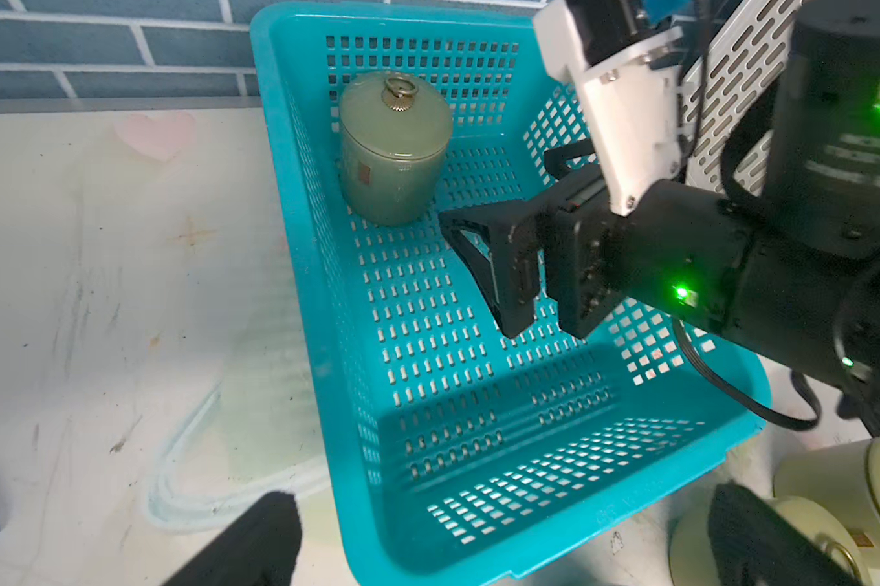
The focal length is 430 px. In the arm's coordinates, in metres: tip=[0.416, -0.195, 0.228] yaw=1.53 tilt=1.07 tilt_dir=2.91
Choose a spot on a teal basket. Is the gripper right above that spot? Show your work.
Teal basket: at (498, 445)
Spot straight below the gripper: (403, 522)
Offset right in the image ≈ 0.070 m
Offset up in the image ≈ 0.047 m
Image right, in the arm's axes = (cos(yaw), sin(yaw)) = (cos(1.53), sin(1.53)) = (0.041, 0.999)
Image up, in the arm's axes = (-sin(yaw), cos(yaw)) = (-0.999, 0.041)
Move = offset right * image right + offset up * image up = 0.070 * (0.041, 0.999) + 0.047 * (-0.999, 0.041) = (-0.044, 0.072) m
New position = tip + move = (0.416, -0.195) + (-0.044, 0.072) = (0.372, -0.123) m
Length of the move = sqrt((-0.044)^2 + 0.072^2) = 0.084 m
Lined up (within 0.02 m)? 0.084 >= 0.02, so no
